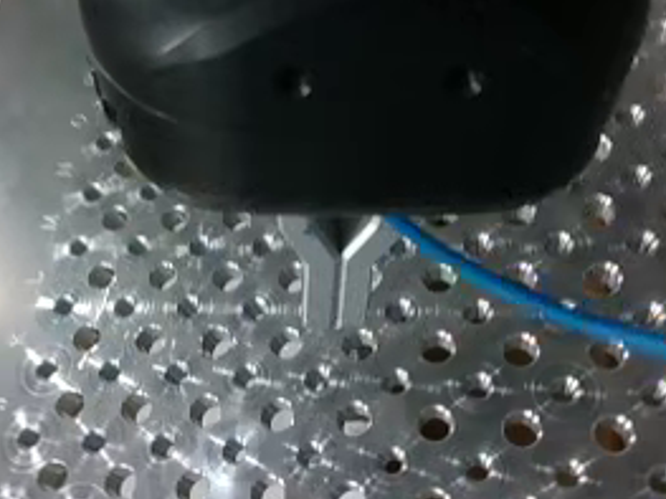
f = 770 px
Question: Compute the depth of the surface at (74, 305) in camera coordinates.
Answer: 225 millimetres

Question: Between the surface at (46, 444) and the surface at (67, 170), which is further from where the shot was taken?
Answer: the surface at (67, 170)

Question: How far into the scene is the surface at (659, 24), counting from the camera?
Answer: 232 millimetres

Question: The surface at (46, 226): more than 100 millimetres from the lens or not?
Answer: yes

